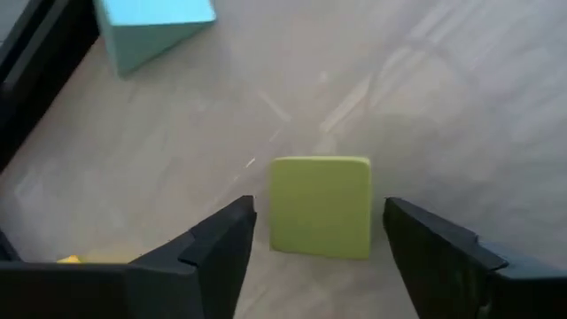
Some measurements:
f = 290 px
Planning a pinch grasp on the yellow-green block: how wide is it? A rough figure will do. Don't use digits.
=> Three centimetres
